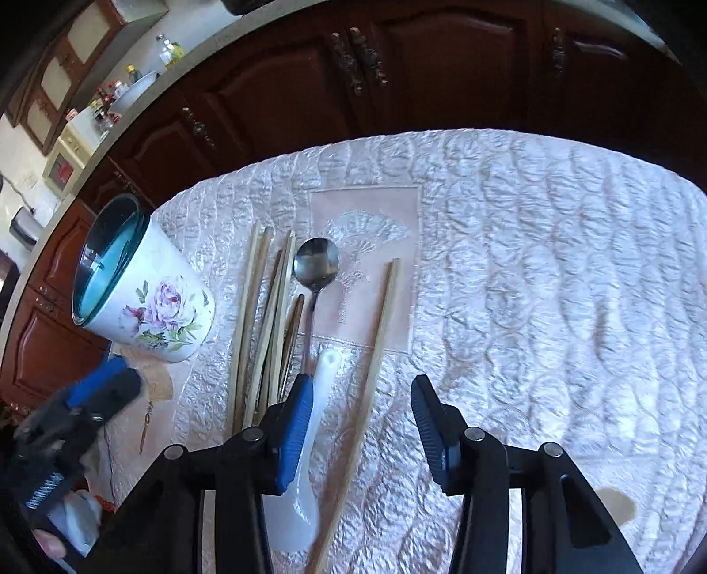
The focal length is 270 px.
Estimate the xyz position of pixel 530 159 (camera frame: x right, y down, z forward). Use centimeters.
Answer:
(13.5, -12.0, 15.4)

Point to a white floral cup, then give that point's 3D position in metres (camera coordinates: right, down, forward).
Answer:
[155, 305], at (-0.157, -0.007, 0.171)

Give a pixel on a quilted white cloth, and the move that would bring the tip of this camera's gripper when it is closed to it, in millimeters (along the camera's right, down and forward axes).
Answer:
(530, 287), offset (117, -54, 27)

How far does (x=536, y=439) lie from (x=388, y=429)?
8.7cm

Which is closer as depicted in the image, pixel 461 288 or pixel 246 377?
pixel 461 288

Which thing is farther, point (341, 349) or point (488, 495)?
point (341, 349)

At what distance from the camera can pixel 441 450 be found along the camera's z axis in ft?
0.235

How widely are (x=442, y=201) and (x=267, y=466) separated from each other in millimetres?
199

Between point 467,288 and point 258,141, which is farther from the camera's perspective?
point 258,141

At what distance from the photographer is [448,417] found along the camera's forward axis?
0.274ft

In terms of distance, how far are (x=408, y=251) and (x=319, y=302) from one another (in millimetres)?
76

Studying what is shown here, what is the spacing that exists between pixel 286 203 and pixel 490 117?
0.510m

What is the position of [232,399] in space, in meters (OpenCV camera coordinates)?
(-0.094, 0.065, 0.185)

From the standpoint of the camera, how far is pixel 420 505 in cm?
12.1

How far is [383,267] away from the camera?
0.647 feet

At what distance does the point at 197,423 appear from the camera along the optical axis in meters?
0.186

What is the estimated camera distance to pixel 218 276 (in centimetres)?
25.9

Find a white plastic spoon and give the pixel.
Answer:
(309, 442)

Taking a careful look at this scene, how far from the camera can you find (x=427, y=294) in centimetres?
17.8

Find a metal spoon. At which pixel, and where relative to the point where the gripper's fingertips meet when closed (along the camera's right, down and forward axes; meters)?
[316, 265], offset (-0.031, -0.073, 0.075)

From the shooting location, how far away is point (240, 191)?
0.832 feet
